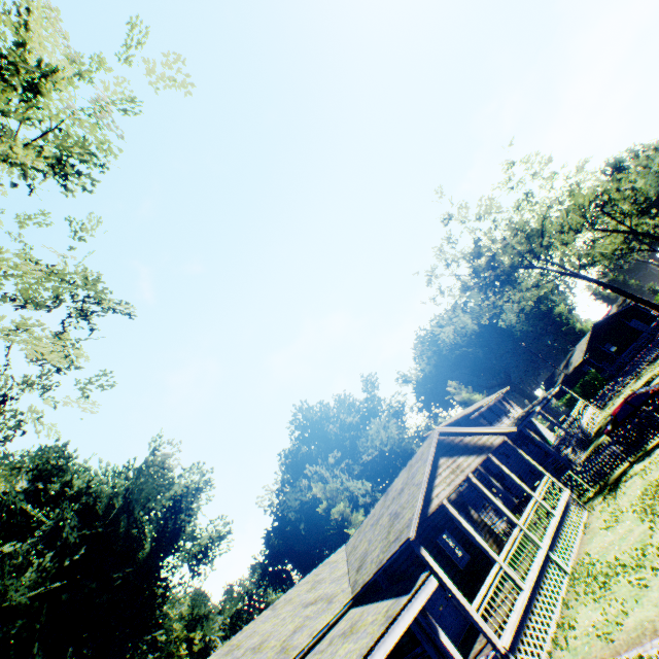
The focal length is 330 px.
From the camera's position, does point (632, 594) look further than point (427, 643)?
No

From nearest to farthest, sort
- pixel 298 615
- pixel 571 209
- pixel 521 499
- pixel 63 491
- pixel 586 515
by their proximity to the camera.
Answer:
1. pixel 298 615
2. pixel 586 515
3. pixel 521 499
4. pixel 63 491
5. pixel 571 209

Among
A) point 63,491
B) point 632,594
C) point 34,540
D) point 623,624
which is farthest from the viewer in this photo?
point 63,491

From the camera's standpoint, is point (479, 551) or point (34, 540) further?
point (34, 540)

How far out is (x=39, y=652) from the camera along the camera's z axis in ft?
83.1

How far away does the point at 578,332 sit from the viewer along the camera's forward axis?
245ft

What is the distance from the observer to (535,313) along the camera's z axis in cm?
7838

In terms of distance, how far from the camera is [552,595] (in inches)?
441

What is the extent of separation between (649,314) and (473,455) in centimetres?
5715

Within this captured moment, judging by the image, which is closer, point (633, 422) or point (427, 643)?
point (427, 643)

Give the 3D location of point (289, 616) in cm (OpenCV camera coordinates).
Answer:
(-164, 1185, 1362)

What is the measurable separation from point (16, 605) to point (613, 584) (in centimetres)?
3844

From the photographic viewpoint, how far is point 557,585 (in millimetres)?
12211

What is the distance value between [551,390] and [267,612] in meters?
31.7

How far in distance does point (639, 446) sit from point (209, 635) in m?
67.1

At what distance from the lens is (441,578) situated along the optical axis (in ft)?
33.4

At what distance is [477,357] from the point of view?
250ft

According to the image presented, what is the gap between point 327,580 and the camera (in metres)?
15.4

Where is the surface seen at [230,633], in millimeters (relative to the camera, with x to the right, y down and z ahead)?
(-18188, 55695, 60312)

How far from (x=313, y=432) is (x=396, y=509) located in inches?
1713

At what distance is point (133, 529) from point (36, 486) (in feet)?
31.9

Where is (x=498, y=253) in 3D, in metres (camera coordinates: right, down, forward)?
(17.03, -7.61, 33.12)

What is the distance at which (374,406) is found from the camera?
55.0 metres
